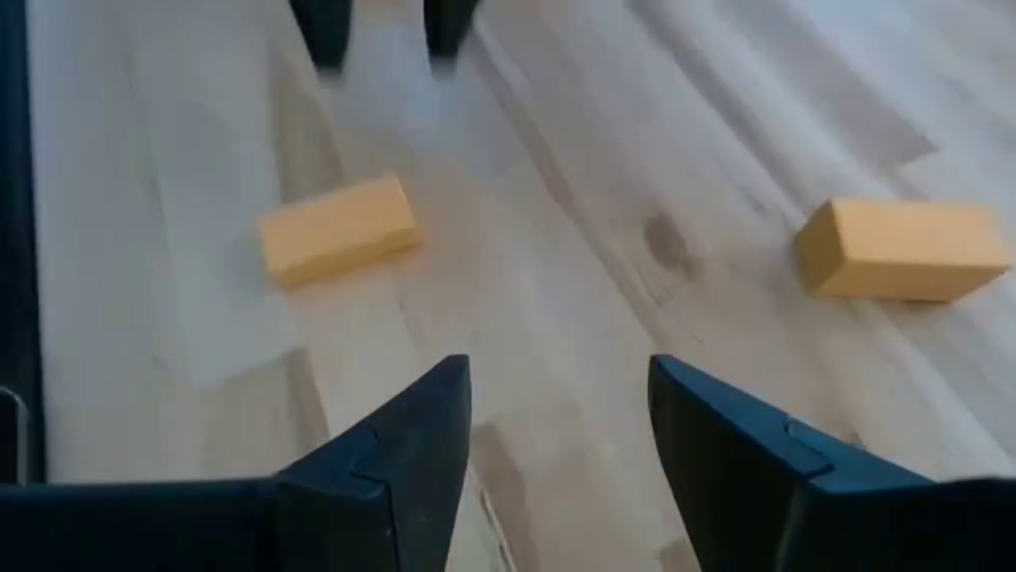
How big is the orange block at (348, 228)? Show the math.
True size ≈ 6.0 cm
Edges: (264, 255), (408, 209)
Size in the image = √((408 − 264)² + (255 − 209)²) = 151 px
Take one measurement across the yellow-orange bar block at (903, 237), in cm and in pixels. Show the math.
True size ≈ 3.8 cm
Edges: (901, 299), (905, 203)
Size in the image = √((905 − 901)² + (299 − 203)²) = 96 px
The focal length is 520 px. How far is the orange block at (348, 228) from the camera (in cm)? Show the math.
Depth = focal length × true size ÷ size in the image = 520 × 6.0 ÷ 151 = 20.7 cm
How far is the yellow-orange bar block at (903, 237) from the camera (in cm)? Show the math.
Depth = focal length × true size ÷ size in the image = 520 × 3.8 ÷ 96 = 20.6 cm
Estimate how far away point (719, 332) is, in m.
0.206
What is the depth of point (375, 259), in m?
0.220
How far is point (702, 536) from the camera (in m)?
0.083
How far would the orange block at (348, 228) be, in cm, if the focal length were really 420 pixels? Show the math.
Depth = focal length × true size ÷ size in the image = 420 × 6.0 ÷ 151 = 16.7 cm
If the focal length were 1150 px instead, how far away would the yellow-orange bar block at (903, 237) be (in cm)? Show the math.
Depth = focal length × true size ÷ size in the image = 1150 × 3.8 ÷ 96 = 45.5 cm
